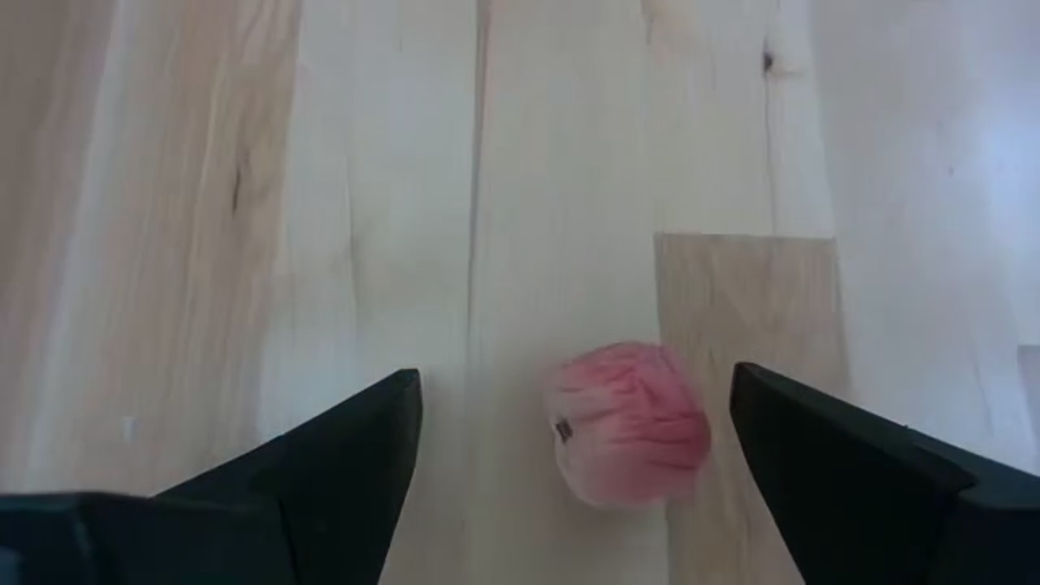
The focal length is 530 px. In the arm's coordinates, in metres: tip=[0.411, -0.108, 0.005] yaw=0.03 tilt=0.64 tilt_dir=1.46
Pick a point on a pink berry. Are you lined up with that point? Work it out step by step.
Pink berry: pixel (628, 424)
Where the gripper would land if lowered vertically: (574, 389)
Offset right in the picture ≈ 0.008 m
Offset up in the picture ≈ -0.008 m
Picture right, in the arm's axes = (cos(yaw), sin(yaw)) = (cos(0.03), sin(0.03)) = (1.000, 0.030)
Picture up, in the arm's axes = (-sin(yaw), cos(yaw)) = (-0.030, 1.000)
Move = offset right × picture right + offset up × picture up = 0.008 × (1.000, 0.030) + (-0.008) × (-0.030, 1.000) = (0.008, -0.008) m
Target = tip + move = (0.411, -0.108) + (0.008, -0.008) = (0.419, -0.116) m
Distance to move = √(0.008² + (-0.008)²) = 0.011 m
Lined up (within 0.02 m)? 0.011 < 0.02, so yes
